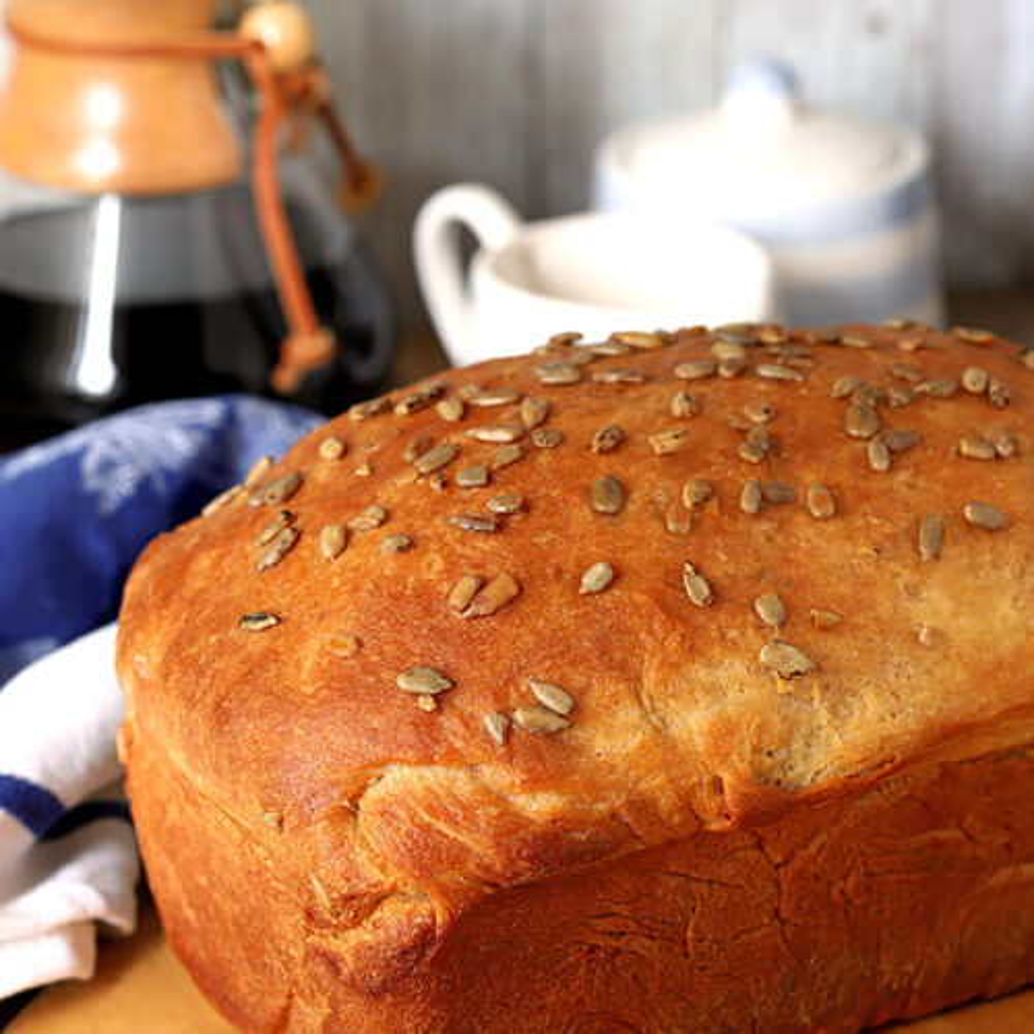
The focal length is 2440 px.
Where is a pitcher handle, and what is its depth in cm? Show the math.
Position in the image: (449, 257)
Endpoints: (445, 348), (472, 185)
Size in the image = sqrt((472 - 445)**2 + (348 - 185)**2) = 165 px
True size ~ 5.6 cm
Depth = focal length * true size / size in the image = 2440 * 5.6 / 165 = 82.8 cm
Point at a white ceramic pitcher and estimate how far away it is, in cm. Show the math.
Position in the image: (575, 276)
Endpoints: (418, 271), (770, 280)
Size in the image = sqrt((770 - 418)**2 + (280 - 271)**2) = 352 px
True size ~ 10.9 cm
Depth = focal length * true size / size in the image = 2440 * 10.9 / 352 = 75.6 cm
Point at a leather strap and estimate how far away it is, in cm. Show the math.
Position in the image: (265, 170)
Endpoints: (191, 34), (331, 356)
Size in the image = sqrt((331 - 191)**2 + (356 - 34)**2) = 351 px
True size ~ 11.4 cm
Depth = focal length * true size / size in the image = 2440 * 11.4 / 351 = 79.2 cm
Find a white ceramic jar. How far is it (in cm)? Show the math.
Position in the image: (793, 197)
Endpoints: (627, 127), (937, 259)
Size in the image = sqrt((937 - 627)**2 + (259 - 127)**2) = 337 px
True size ~ 11.1 cm
Depth = focal length * true size / size in the image = 2440 * 11.1 / 337 = 80.4 cm
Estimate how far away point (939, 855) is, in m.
0.599
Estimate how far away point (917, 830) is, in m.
0.594
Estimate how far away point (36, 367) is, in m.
0.797
